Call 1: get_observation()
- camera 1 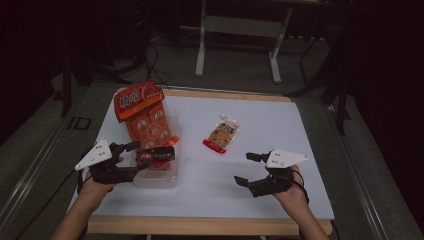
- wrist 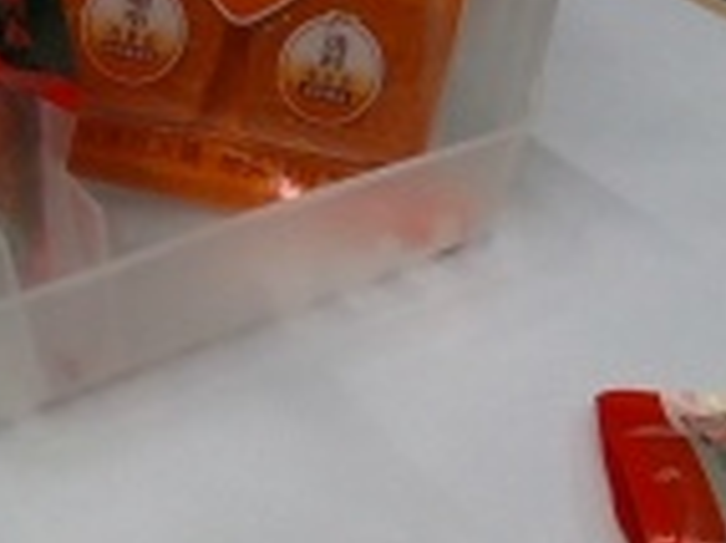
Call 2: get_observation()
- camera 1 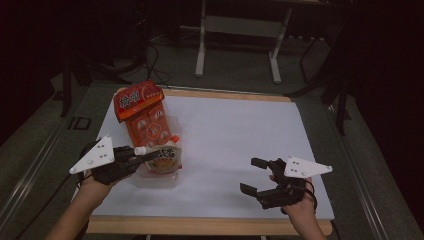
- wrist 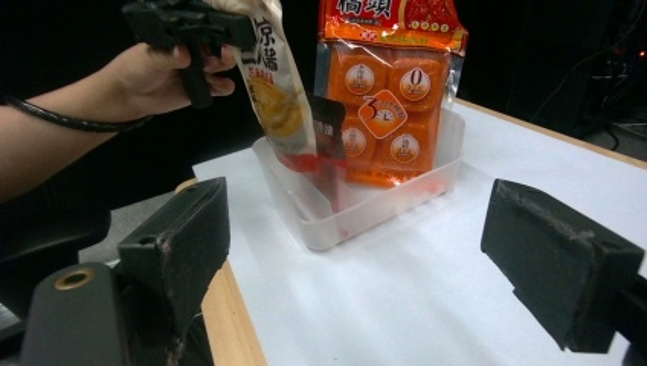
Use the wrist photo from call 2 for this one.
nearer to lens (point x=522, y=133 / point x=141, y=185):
Point x=522, y=133
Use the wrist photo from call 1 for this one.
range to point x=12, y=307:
28.6 centimetres
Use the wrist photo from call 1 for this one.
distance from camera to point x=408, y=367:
35.2 centimetres
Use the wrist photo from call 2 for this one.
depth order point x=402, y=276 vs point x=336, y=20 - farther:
Point x=336, y=20
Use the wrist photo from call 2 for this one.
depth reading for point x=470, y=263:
33.1 centimetres
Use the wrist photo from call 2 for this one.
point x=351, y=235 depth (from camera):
37.6 centimetres
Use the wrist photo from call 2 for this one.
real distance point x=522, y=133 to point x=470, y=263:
30.4 centimetres
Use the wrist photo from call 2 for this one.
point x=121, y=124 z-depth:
37.4 centimetres
